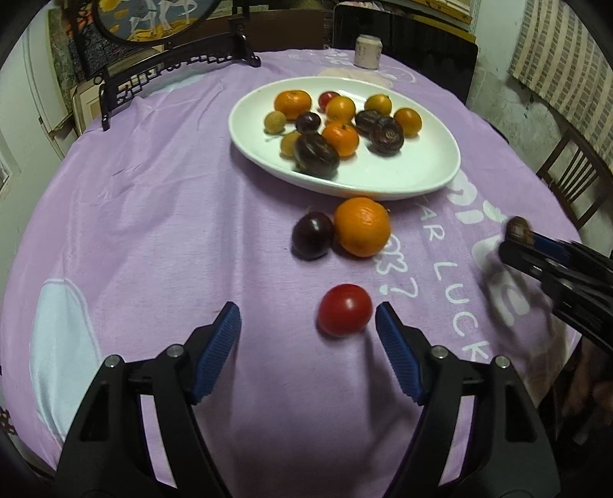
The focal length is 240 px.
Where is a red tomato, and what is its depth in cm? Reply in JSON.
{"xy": [345, 308], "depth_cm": 12.1}
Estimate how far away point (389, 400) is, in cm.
11.2
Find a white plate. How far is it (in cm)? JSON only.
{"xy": [426, 163], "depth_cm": 22.4}
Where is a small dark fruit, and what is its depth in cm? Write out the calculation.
Location: (313, 232)
Edges: (313, 212), (313, 259)
Apparent size = 259 - 212 = 47 px
True size ≈ 3.1 cm
Depth = focal length × true size / apparent size = 240 × 3.1 / 47 = 15.8 cm
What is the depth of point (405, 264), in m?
0.17
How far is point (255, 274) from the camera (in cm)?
15.4
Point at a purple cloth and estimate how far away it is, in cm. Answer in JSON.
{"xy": [154, 217], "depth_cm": 17.6}
